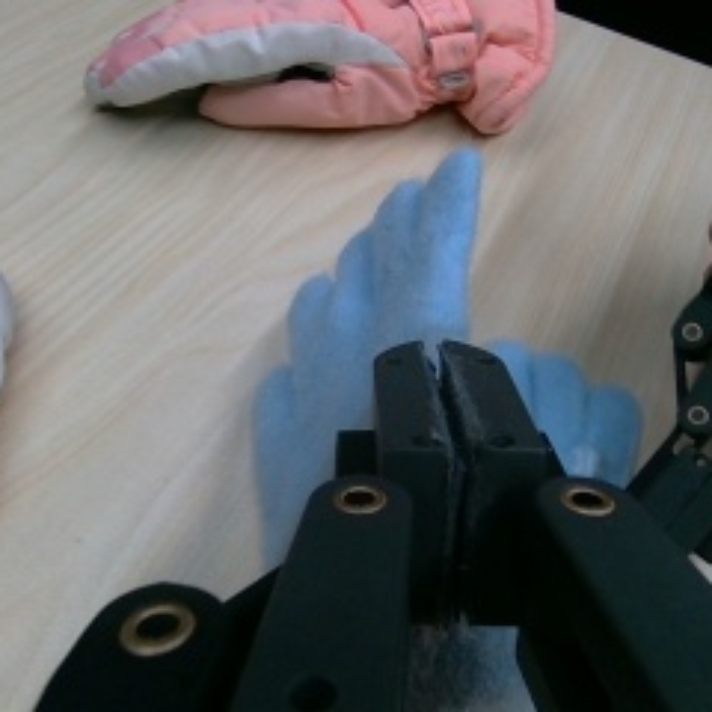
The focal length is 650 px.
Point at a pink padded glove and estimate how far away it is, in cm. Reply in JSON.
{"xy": [310, 63], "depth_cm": 26.4}
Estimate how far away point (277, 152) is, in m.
0.284
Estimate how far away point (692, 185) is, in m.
0.308
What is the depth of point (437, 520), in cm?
8.1
